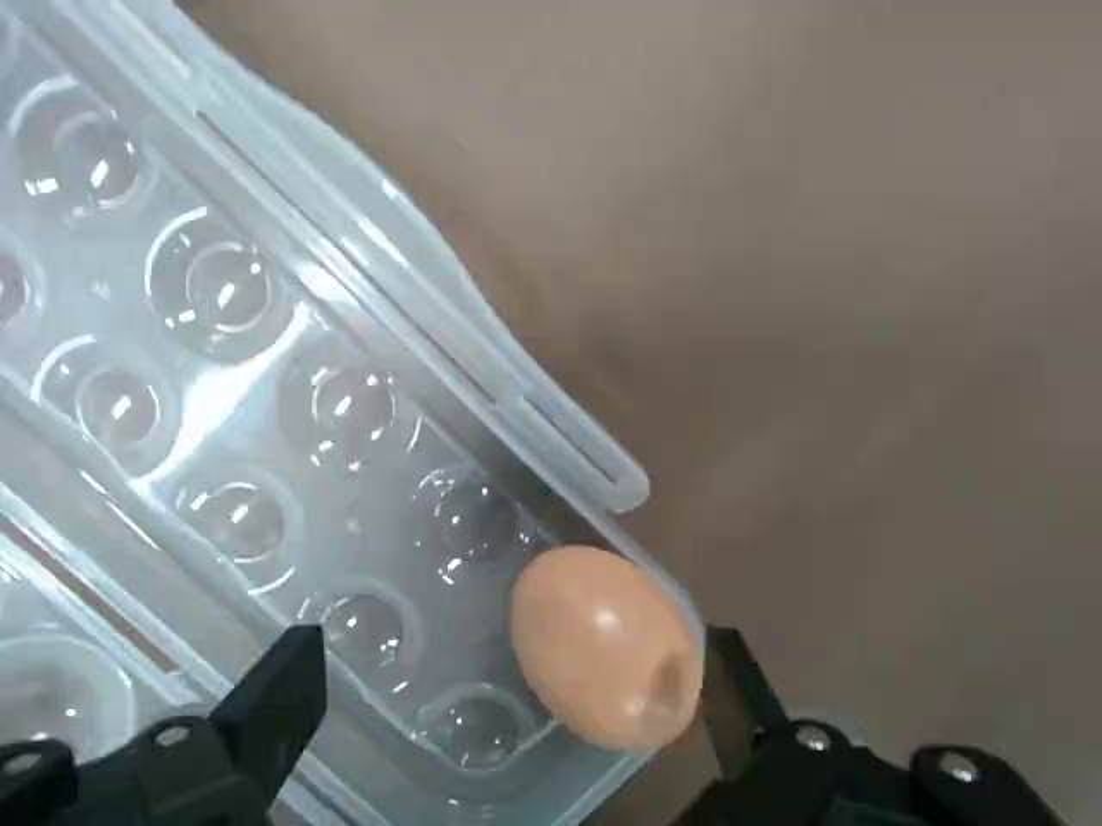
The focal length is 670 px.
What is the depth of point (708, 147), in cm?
18.4
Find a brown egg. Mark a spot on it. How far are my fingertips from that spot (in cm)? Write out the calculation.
Where the fingertips would meet: at (518, 639), depth ~ 15.6 cm
Brown egg: at (603, 644), depth ~ 15.4 cm
Ahead = object depth - fingertip depth = 15.4 - 15.6 = -0.2 cm
Right of the fingertips ~ 2.0 cm
Down from the fingertips ~ 0.1 cm
Distance = sqrt(ahead**2 + right**2 + down**2) = sqrt((-0.2)**2 + 2.0**2 + 0.1**2) = 2.0 cm
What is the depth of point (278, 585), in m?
0.194
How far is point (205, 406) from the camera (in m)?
0.187
